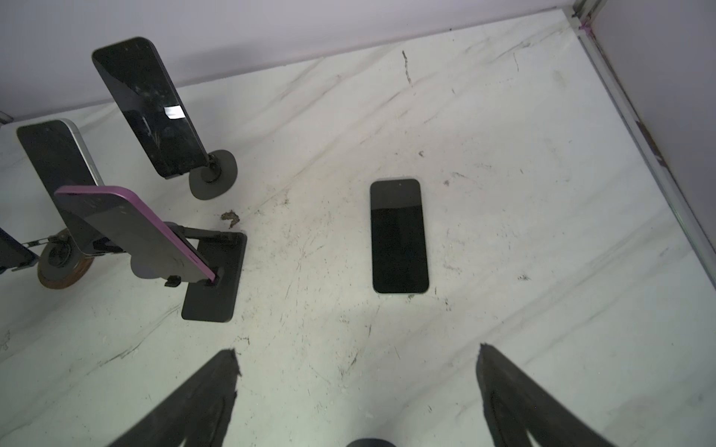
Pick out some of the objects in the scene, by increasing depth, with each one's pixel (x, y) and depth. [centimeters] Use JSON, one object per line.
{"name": "black smartphone", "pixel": [118, 212], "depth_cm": 21.6}
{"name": "black smartphone", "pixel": [132, 70], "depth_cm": 29.4}
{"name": "black smartphone", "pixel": [399, 260], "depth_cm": 32.2}
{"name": "black phone stand", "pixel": [223, 252], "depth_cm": 35.9}
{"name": "brown round phone stand", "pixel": [60, 265], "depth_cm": 38.3}
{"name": "black phone stand", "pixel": [209, 181], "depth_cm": 40.5}

